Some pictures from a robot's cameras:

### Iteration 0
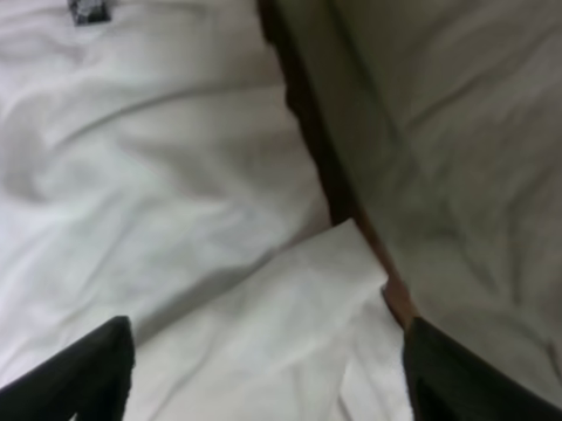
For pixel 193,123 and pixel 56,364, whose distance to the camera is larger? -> pixel 193,123
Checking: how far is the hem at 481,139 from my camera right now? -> 0.162 metres

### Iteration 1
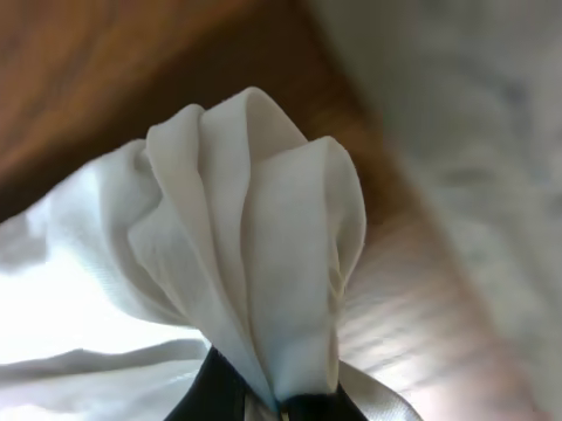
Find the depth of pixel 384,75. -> 0.125 metres

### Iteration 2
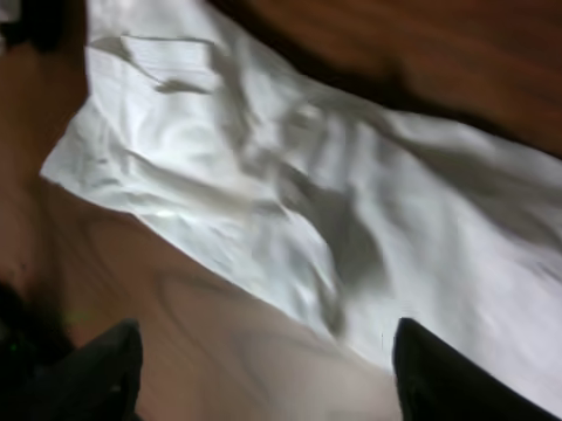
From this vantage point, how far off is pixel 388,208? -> 0.206 metres
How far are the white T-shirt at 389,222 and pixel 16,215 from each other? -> 0.449 metres
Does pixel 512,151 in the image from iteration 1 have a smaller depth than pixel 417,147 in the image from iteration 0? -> yes

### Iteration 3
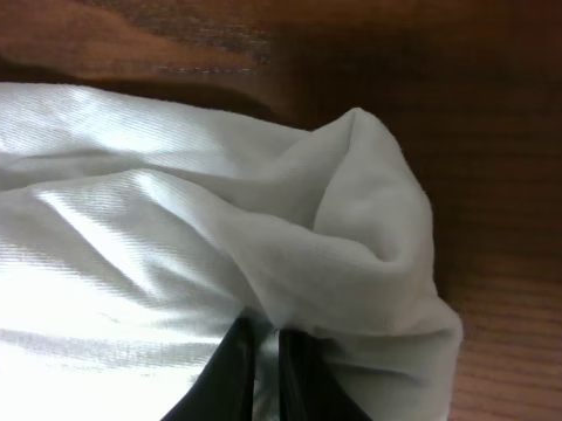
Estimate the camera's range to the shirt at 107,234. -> 0.092 metres
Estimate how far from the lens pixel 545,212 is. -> 0.090 metres
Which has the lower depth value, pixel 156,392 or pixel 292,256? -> pixel 292,256
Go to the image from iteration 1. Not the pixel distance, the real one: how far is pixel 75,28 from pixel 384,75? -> 0.115 metres
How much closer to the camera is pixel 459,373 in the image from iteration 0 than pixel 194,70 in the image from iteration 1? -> 0.068 metres
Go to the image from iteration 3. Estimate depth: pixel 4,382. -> 0.109 metres
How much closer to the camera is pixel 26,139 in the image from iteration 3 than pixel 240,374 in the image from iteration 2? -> 0.220 metres
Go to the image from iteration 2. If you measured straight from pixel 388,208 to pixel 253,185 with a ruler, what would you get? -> 0.089 metres
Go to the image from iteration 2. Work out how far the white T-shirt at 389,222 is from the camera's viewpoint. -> 0.206 metres
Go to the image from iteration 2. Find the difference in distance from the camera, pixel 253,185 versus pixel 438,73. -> 0.038 metres
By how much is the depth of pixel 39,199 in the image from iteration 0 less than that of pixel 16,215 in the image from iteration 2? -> 0.270 metres
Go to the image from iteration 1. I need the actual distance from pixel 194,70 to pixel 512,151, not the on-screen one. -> 0.112 metres
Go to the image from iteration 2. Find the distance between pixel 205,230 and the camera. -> 0.304 metres
